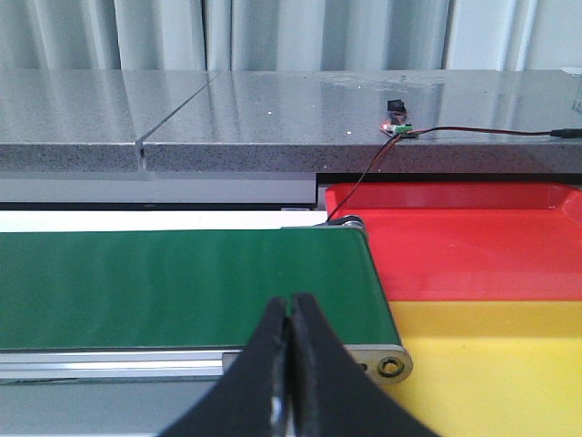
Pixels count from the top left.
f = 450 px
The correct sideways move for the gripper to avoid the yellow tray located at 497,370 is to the left.
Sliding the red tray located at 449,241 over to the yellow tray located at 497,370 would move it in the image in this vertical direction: down.
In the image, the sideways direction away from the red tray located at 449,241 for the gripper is left.
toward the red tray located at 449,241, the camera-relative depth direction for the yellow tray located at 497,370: farther
